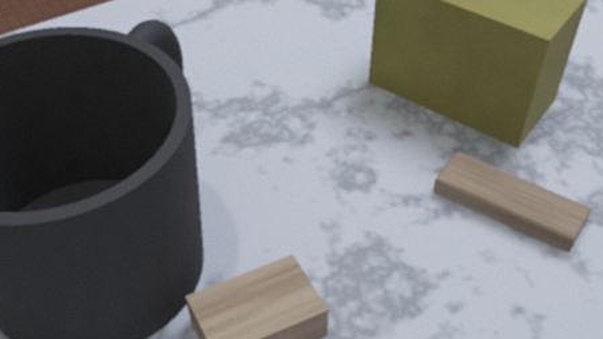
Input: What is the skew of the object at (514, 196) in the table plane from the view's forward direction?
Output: 57 degrees.
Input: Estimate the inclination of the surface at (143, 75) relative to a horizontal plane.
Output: 88 degrees.
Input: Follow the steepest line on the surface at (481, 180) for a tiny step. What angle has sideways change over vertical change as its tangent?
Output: 90 degrees.
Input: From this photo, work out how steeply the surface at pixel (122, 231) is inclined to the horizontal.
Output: 87 degrees.
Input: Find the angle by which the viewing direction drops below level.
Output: 45 degrees.
